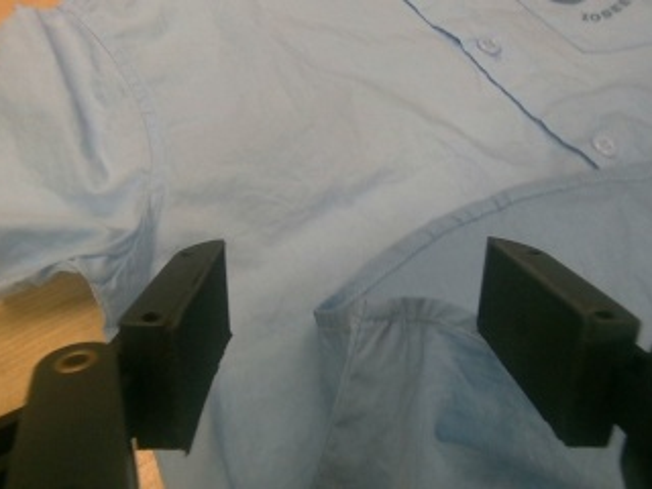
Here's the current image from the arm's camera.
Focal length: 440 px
**Question:** Please tell me the depth of point <461, 80> as seen from the camera. Answer in centimetres. Answer in a sentence.
**Answer:** Point <461, 80> sits 21.8 centimetres from the camera.

**Question:** Please give distance of point <166, 424> from point <290, 426>. Answer in centimetres. Answer in a sentence.
**Answer:** The segment joining point <166, 424> and point <290, 426> has a length of 7.9 centimetres.

**Question:** Which is the more faraway one, point <532, 182> or point <290, 426>? Answer in a sentence.
**Answer:** Between point <532, 182> and point <290, 426>, the one lying at greater depth is point <532, 182>.

**Question:** Find the depth of point <243, 58>. Answer in centimetres. Answer in a sentence.
**Answer:** The camera depth at point <243, 58> is 21.6 centimetres.

